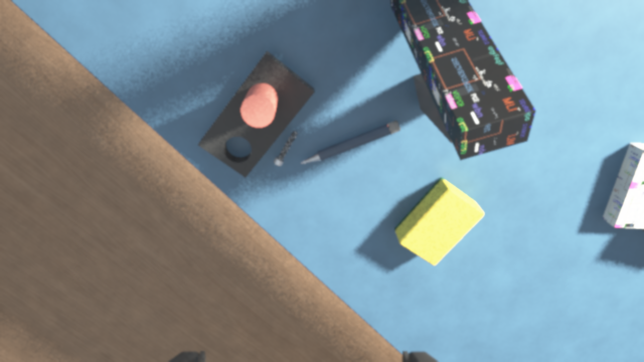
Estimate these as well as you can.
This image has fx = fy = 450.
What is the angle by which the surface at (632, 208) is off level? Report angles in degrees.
0
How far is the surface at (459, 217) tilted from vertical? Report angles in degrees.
90
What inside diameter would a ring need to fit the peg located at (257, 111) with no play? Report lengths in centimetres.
4
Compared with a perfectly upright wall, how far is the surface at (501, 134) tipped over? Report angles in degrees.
57
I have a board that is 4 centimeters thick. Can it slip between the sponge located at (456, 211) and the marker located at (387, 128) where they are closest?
yes
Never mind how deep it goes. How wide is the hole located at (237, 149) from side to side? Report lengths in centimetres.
4
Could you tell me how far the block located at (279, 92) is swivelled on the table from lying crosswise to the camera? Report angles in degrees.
51
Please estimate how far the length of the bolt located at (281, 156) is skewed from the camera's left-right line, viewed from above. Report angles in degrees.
60
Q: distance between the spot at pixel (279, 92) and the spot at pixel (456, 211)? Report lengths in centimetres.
28
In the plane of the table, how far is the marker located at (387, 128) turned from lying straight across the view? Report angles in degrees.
22
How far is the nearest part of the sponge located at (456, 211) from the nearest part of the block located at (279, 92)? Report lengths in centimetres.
21
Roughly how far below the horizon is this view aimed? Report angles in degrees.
66
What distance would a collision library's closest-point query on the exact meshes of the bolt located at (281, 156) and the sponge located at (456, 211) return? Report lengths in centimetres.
19
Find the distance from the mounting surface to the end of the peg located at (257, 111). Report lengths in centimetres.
6
